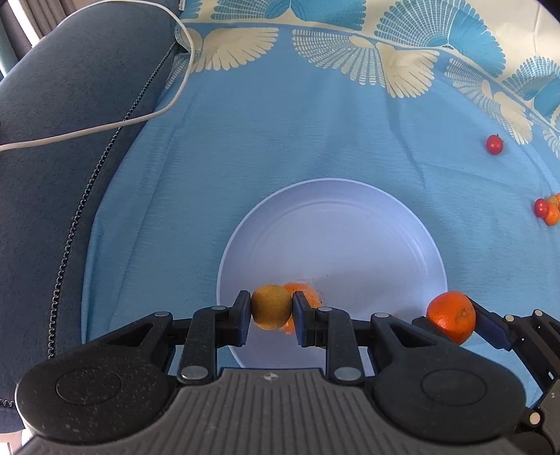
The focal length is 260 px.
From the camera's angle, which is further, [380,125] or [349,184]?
[380,125]

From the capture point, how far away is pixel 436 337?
0.071 metres

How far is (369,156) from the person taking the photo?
265 millimetres

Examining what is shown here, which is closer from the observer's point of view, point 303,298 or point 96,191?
point 303,298

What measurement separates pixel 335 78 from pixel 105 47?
297 mm

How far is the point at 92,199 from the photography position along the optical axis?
0.217 metres

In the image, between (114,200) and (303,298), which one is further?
(114,200)

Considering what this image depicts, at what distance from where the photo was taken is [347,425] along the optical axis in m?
0.043

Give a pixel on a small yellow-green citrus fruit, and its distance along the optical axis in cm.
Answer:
(271, 312), 13.1 cm

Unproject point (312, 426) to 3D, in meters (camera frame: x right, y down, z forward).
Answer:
(0.008, 0.040, 0.043)

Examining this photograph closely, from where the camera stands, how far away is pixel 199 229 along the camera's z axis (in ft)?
0.759

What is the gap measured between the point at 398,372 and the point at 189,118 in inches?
12.47

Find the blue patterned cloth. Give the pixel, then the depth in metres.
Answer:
(280,140), 0.269 metres

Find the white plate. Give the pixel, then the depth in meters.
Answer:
[333,224], 0.227 meters

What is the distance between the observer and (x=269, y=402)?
0.165 feet

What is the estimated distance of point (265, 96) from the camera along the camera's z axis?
11.67 inches

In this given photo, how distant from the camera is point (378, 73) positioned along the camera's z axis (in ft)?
1.008

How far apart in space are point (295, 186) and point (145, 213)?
5.85 inches

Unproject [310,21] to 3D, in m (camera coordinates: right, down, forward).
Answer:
(0.063, -0.368, 0.335)

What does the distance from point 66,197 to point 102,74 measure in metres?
0.136
